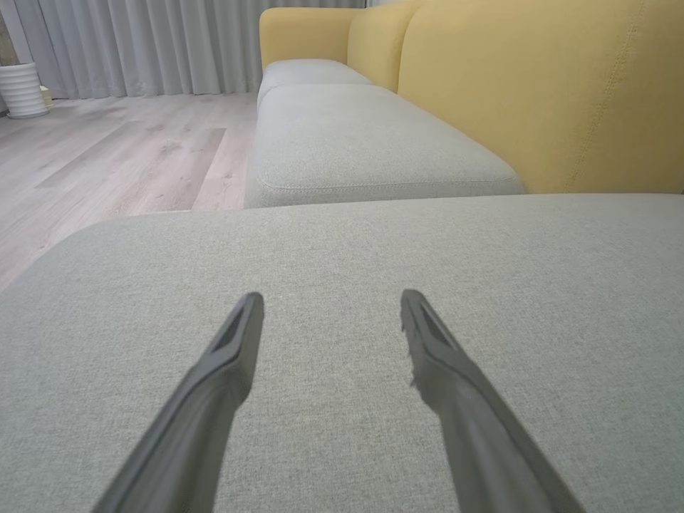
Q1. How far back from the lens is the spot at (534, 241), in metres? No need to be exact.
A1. Around 0.39 metres.

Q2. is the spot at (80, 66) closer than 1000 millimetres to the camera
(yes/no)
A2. No.

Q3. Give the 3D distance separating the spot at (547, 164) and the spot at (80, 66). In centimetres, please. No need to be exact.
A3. Around 407 centimetres.

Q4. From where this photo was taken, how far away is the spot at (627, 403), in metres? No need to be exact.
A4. Around 0.23 metres.

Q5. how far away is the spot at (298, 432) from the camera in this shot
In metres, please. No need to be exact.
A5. Around 0.21 metres.

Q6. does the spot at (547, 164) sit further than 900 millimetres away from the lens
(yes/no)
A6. No.

